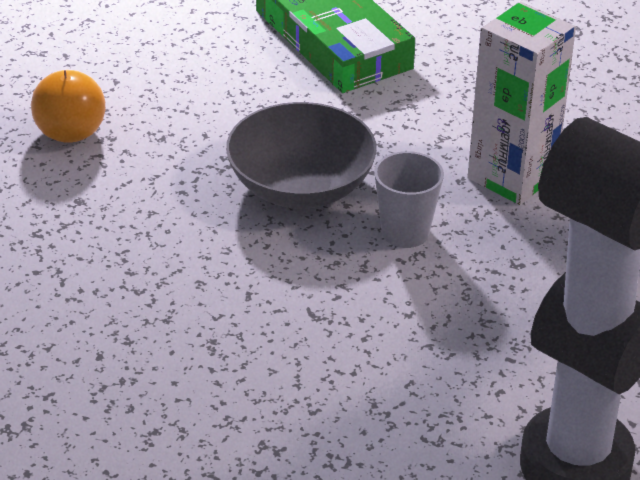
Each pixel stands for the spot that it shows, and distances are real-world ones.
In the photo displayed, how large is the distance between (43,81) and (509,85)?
0.516 metres

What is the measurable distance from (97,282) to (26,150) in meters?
0.241

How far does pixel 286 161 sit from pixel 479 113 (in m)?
0.225

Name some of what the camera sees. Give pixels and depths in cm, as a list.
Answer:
- bowl (301, 153): 195.0 cm
- cup (407, 196): 178.3 cm

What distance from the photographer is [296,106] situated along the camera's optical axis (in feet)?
6.385

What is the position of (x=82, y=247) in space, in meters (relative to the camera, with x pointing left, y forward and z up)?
(0.248, 1.834, -0.008)

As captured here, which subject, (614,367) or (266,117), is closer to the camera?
(614,367)

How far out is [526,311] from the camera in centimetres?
176.9

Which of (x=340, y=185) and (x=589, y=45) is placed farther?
(x=589, y=45)

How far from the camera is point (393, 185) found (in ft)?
6.069

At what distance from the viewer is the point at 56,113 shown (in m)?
1.920

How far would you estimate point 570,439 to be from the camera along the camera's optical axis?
1.548 meters

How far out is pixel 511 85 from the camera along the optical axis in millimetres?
1815

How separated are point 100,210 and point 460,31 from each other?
53.9 centimetres

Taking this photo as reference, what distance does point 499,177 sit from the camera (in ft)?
6.222

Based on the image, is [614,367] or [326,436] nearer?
[614,367]

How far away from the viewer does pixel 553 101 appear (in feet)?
6.058

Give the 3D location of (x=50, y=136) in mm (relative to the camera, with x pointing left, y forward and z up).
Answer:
(299, 1947, 115)
